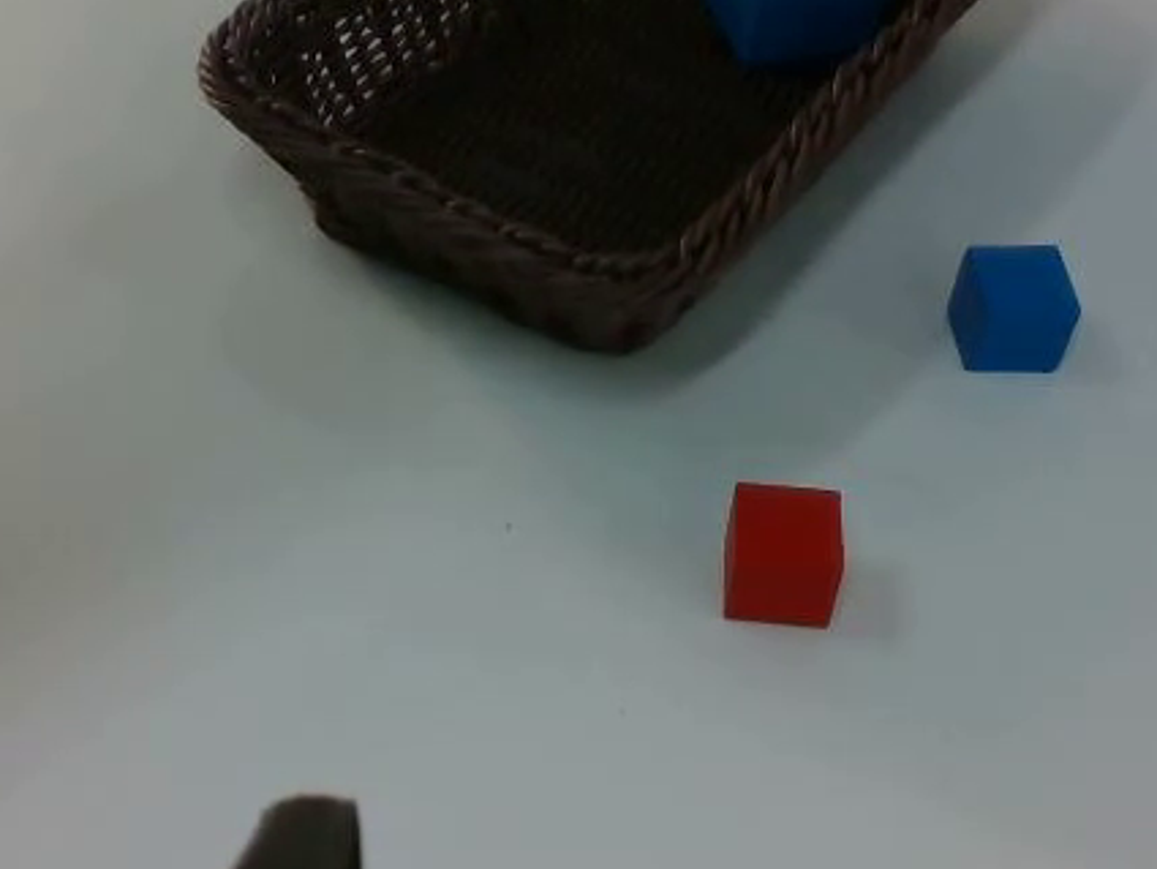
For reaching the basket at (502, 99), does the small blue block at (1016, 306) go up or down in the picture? up
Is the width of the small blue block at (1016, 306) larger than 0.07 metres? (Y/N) N
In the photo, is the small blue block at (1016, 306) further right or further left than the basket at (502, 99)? right
